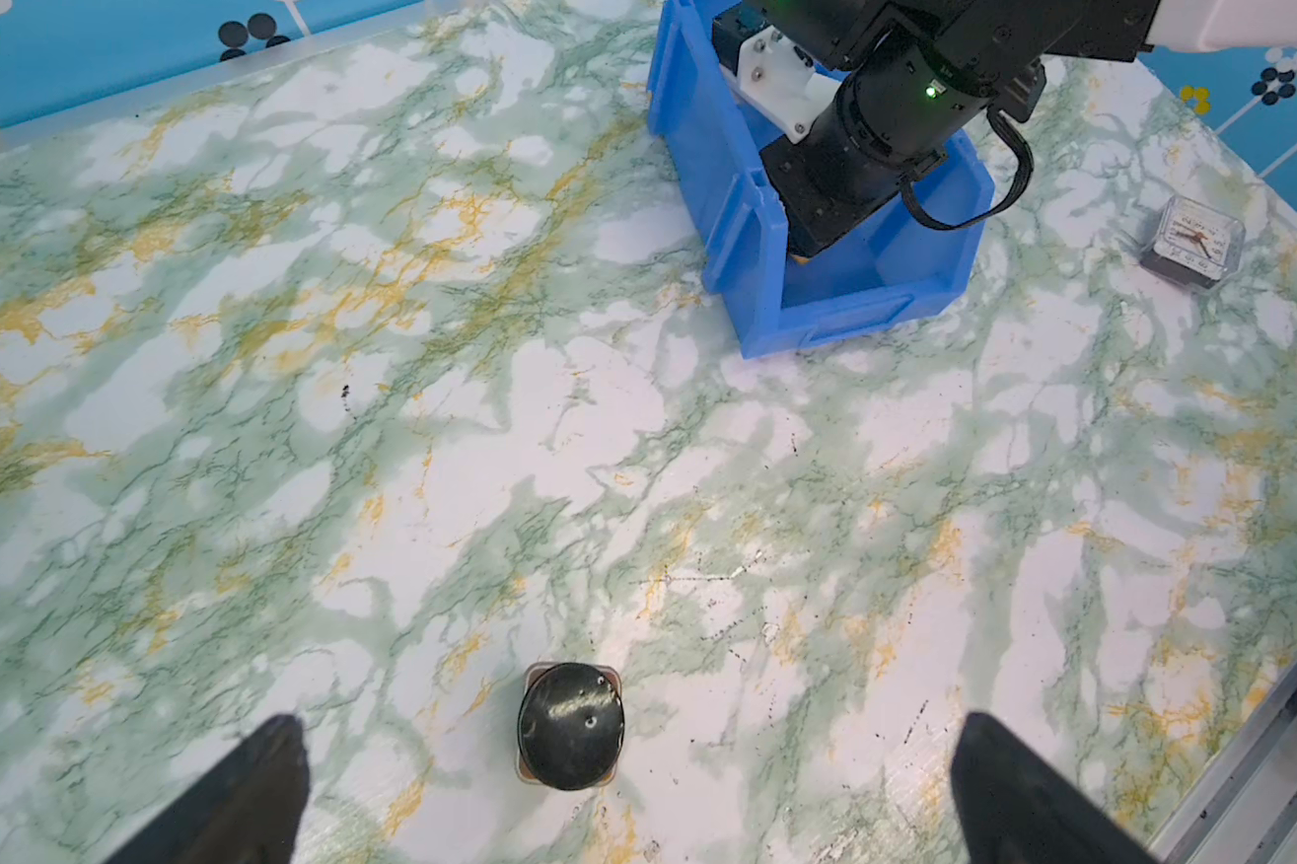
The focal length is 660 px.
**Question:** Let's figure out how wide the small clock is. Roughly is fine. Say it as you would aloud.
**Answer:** six centimetres

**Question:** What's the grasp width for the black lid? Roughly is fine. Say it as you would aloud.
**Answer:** four centimetres

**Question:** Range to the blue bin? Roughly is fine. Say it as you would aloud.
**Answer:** forty-two centimetres

